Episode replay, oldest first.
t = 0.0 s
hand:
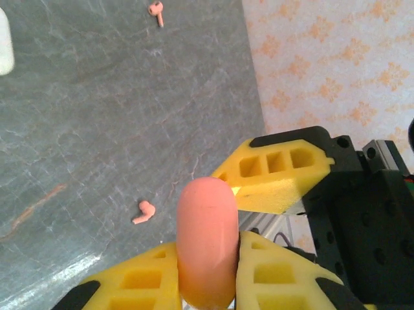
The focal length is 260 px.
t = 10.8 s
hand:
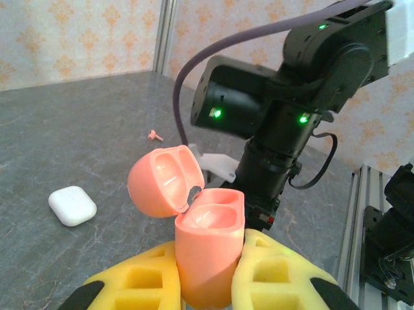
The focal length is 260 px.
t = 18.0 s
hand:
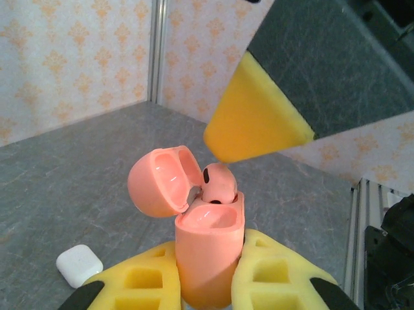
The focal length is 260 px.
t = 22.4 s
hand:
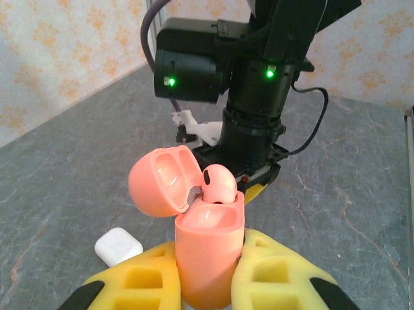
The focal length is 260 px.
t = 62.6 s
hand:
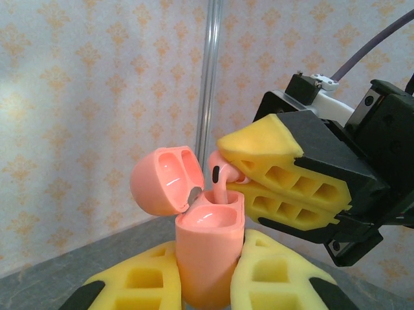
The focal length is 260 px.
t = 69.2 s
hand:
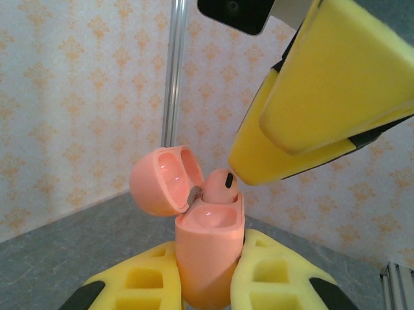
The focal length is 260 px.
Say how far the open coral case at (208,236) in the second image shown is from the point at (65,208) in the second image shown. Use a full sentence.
In the real scene, the open coral case at (208,236) in the second image shown and the point at (65,208) in the second image shown are separated by 30.1 centimetres, point to point.

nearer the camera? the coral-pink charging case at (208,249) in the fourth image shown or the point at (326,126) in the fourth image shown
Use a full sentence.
Of the coral-pink charging case at (208,249) in the fourth image shown and the point at (326,126) in the fourth image shown, the one in front from the camera's view is the coral-pink charging case at (208,249) in the fourth image shown.

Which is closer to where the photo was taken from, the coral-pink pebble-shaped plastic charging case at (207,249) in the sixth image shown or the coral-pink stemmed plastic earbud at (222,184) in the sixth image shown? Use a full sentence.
Checking the coral-pink pebble-shaped plastic charging case at (207,249) in the sixth image shown against the coral-pink stemmed plastic earbud at (222,184) in the sixth image shown, the one with less depth is the coral-pink pebble-shaped plastic charging case.

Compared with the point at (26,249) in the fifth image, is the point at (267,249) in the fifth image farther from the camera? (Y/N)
N.

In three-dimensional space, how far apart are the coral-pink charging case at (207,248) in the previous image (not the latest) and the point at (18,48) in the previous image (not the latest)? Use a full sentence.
The coral-pink charging case at (207,248) in the previous image (not the latest) and the point at (18,48) in the previous image (not the latest) are 58.1 centimetres apart.

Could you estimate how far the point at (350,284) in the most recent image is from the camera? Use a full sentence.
The distance from the camera to the point at (350,284) in the most recent image is 54.3 centimetres.

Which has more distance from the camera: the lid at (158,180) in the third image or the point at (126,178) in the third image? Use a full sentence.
Between the point at (126,178) in the third image and the lid at (158,180) in the third image, the one lying at greater depth is the point at (126,178) in the third image.

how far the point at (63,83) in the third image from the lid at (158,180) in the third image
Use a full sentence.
The distance of the point at (63,83) in the third image from the lid at (158,180) in the third image is about 69.1 centimetres.

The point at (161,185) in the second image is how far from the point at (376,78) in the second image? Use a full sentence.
A straight line from the point at (376,78) in the second image to the point at (161,185) in the second image would be 23.3 centimetres long.

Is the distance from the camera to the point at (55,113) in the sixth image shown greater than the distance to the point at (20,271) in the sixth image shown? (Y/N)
Y.

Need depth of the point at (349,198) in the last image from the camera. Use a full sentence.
From where the picture was taken, the point at (349,198) in the last image is about 66.1 centimetres away.

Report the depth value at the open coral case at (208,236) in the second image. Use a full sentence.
The distance from the camera to the open coral case at (208,236) in the second image comes out to 6.8 centimetres.

